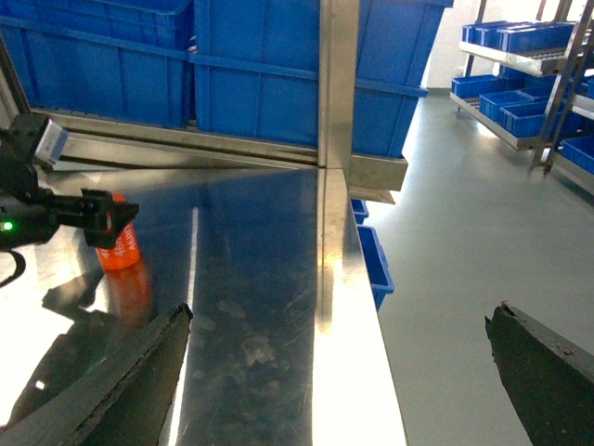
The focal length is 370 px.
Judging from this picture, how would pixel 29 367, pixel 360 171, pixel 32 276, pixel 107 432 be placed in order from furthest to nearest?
pixel 360 171, pixel 32 276, pixel 29 367, pixel 107 432

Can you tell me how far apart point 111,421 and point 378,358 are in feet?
0.992

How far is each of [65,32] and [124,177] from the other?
31.9 cm

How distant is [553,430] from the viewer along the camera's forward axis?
0.076 metres

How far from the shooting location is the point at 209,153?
76.3 cm

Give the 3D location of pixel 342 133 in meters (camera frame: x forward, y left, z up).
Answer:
(0.709, -0.075, 0.186)

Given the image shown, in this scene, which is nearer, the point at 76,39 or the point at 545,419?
the point at 545,419

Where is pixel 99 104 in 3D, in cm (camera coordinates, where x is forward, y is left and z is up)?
(82.3, 45.2, 28.2)

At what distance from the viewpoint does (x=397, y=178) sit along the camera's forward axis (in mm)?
816

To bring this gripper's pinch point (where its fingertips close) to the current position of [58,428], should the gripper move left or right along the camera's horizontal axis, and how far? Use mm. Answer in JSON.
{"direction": "left", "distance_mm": 51}

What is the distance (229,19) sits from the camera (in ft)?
2.252

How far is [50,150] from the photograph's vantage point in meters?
0.382

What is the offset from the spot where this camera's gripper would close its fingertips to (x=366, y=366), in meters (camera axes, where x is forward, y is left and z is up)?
(0.233, -0.048, -0.100)

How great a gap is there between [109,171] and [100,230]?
15.69 inches

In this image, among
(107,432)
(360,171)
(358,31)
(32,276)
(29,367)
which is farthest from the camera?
(360,171)

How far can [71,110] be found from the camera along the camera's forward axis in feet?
2.726

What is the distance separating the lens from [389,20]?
68.0 centimetres

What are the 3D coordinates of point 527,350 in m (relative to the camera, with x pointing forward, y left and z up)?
(0.081, -0.050, -0.027)

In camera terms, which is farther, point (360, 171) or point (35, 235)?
point (360, 171)

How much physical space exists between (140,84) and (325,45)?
422 millimetres

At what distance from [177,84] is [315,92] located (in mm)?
300

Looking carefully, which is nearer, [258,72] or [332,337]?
[332,337]

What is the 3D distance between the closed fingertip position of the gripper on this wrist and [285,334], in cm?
28.1

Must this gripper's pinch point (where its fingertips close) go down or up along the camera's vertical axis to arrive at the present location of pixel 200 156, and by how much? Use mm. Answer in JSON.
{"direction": "up", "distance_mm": 174}

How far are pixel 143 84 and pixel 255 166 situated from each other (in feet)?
1.019

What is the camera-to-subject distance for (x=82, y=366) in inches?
13.25

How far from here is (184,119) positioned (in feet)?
2.779
